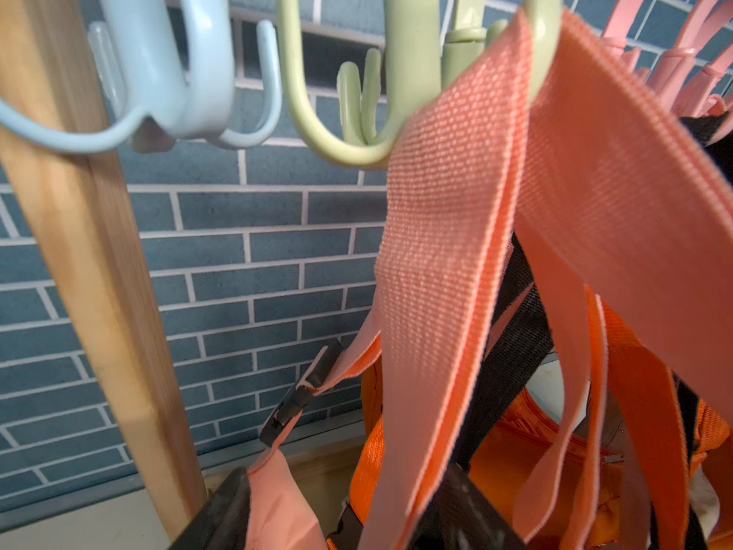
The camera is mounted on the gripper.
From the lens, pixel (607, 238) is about 0.081 m away.
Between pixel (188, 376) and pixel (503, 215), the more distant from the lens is pixel (188, 376).
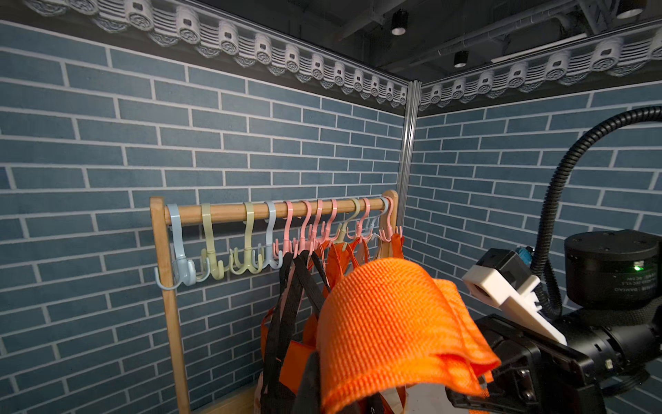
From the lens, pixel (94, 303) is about 0.492 m away.
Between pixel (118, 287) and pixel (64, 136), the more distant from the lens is pixel (118, 287).
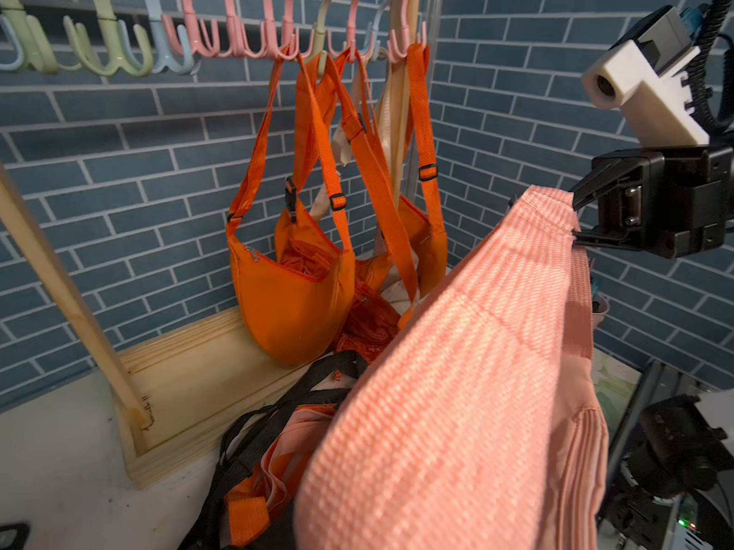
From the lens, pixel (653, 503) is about 0.434 m away.
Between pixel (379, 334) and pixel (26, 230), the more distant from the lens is pixel (379, 334).
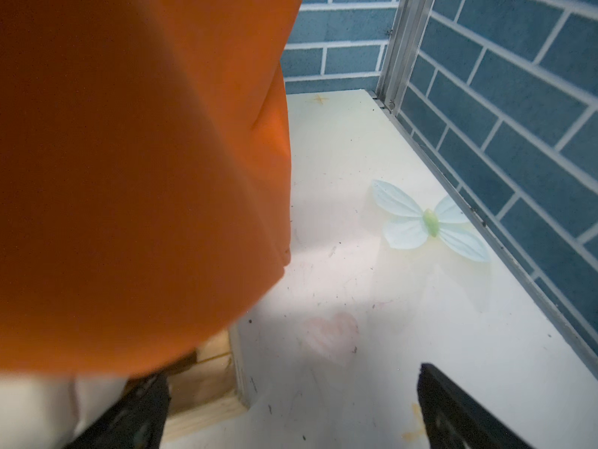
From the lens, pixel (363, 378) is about 0.153 m away.
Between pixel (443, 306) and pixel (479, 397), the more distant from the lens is pixel (443, 306).
